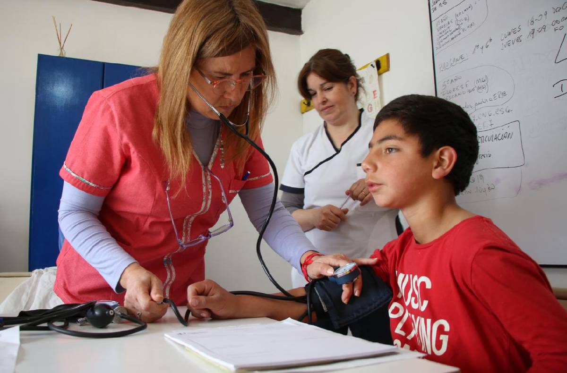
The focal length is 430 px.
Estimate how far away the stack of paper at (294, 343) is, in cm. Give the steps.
Endpoints: (165, 335), (396, 351)
Actual size ≈ 27.3 cm
Size in the image = √((396 - 165)² + (351 - 335)²) = 232 px
Depth = focal length × actual size / size in the image = 430 × 27.3 / 232 = 50.6 cm
